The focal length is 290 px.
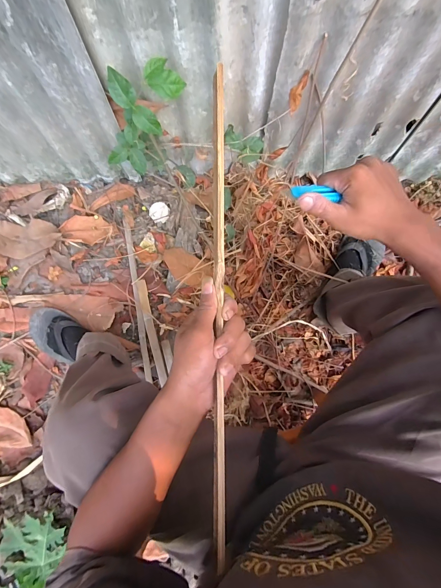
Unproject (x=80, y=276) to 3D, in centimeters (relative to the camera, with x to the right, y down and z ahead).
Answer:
(-39.5, -4.9, 82.2)

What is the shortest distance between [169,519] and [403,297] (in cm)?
46.1

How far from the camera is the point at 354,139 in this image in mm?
743

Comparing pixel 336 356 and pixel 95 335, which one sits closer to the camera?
pixel 95 335

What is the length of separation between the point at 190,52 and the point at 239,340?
22.45 inches

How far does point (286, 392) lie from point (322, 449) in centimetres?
29.5

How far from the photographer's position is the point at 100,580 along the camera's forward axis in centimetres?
26.6

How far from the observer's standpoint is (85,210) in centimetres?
83.2

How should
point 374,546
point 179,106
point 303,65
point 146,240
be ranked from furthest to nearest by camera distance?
1. point 146,240
2. point 179,106
3. point 303,65
4. point 374,546

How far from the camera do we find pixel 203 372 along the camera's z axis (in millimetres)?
279

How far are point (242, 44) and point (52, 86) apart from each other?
1.218 ft

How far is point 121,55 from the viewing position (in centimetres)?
55.4

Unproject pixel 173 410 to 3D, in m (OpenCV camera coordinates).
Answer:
(-0.046, 0.115, 0.284)

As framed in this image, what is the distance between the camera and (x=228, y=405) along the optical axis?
0.732 metres

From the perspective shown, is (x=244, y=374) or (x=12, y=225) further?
(x=12, y=225)

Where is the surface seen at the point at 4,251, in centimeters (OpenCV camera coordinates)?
(-61.3, -11.9, 82.8)

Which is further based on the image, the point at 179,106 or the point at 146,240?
the point at 146,240

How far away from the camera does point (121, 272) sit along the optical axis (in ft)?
2.689

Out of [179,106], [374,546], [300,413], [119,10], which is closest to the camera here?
[374,546]

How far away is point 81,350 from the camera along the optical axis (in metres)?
0.613

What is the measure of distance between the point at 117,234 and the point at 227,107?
428 millimetres

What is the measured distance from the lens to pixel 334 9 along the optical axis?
48.0cm

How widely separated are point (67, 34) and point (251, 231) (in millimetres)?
471
